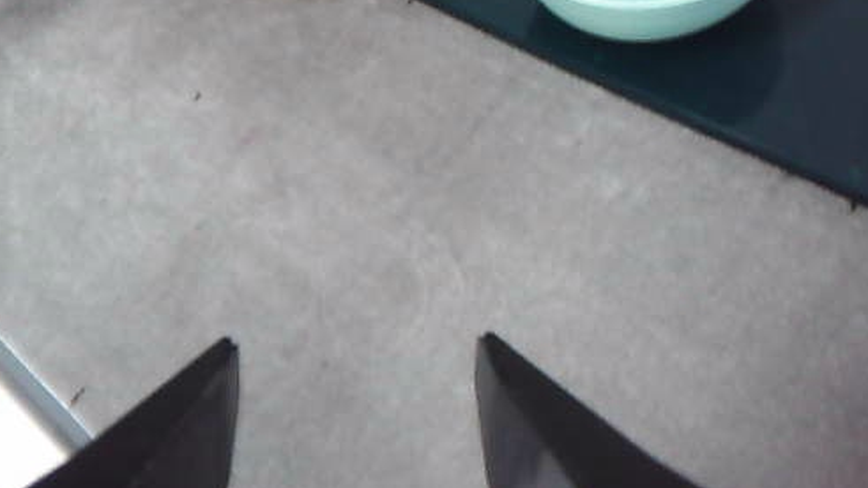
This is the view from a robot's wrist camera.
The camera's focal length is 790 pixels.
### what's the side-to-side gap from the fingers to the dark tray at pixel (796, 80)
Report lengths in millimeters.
179 mm to the right or so.

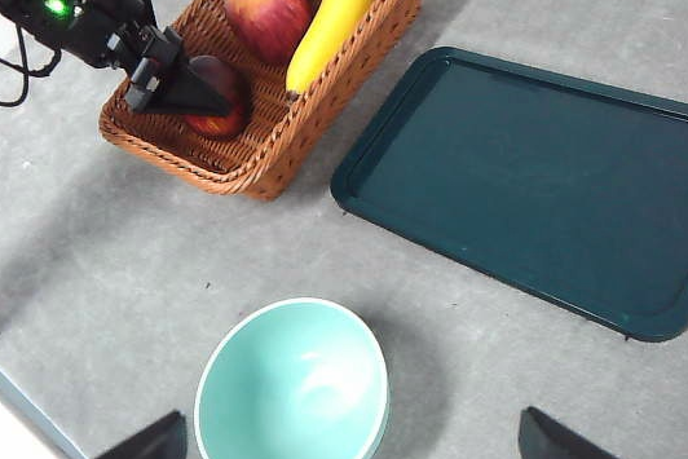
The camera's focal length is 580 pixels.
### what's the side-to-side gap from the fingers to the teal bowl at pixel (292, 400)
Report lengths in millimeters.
41 mm to the left or so.

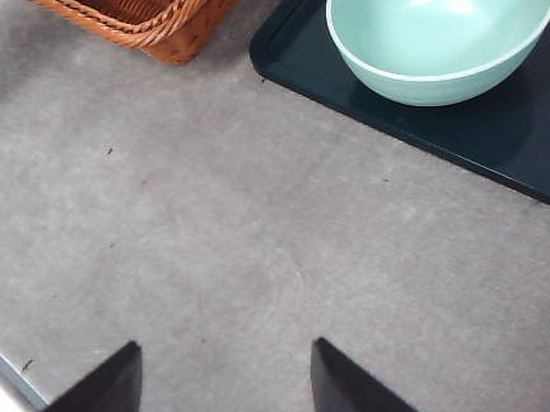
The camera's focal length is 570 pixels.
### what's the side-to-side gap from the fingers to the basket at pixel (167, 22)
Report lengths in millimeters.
37 mm to the left or so.

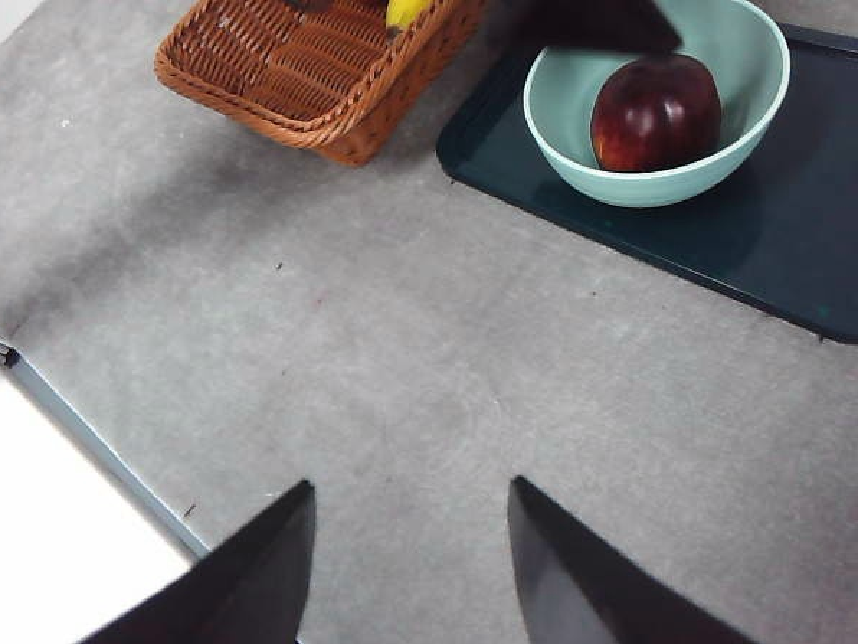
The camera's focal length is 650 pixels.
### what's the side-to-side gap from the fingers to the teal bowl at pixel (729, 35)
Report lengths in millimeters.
159 mm to the right or so.

